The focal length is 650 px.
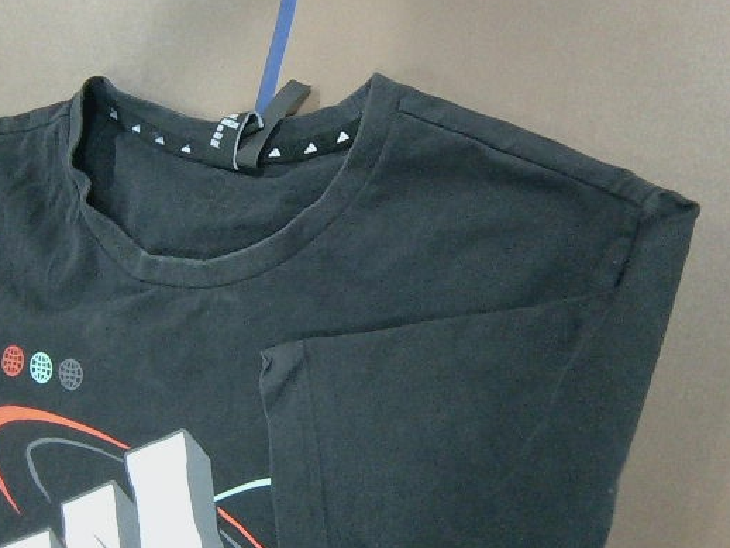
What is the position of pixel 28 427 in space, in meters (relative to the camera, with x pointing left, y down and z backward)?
(0.192, 0.088, -0.369)

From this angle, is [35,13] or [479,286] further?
[35,13]

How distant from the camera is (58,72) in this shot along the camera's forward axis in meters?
0.420

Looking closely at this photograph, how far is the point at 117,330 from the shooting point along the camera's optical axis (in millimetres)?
358

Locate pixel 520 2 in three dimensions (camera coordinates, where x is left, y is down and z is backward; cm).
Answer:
(-7.7, -13.4, -31.9)

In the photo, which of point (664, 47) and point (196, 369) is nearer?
point (664, 47)

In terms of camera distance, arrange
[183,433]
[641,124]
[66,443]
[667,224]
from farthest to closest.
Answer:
1. [66,443]
2. [183,433]
3. [641,124]
4. [667,224]

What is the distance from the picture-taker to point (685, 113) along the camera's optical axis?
286 mm

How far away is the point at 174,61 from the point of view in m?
0.388

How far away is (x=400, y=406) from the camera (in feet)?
0.985

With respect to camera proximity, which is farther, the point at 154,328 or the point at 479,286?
the point at 154,328

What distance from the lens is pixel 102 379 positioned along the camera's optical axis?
1.174 ft

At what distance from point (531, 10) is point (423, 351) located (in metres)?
0.174

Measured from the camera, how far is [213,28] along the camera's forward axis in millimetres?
381

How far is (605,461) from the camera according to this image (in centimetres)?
26.1

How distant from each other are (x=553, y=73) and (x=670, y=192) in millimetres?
79

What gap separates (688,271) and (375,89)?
0.164 meters

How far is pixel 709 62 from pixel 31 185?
38.0 centimetres

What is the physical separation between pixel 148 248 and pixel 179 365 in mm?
71

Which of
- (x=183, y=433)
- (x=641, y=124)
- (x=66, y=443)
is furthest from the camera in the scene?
(x=66, y=443)

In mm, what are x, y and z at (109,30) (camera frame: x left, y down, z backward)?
(165, -157, -410)

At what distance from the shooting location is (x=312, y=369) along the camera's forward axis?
316 mm

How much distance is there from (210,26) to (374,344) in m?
0.218
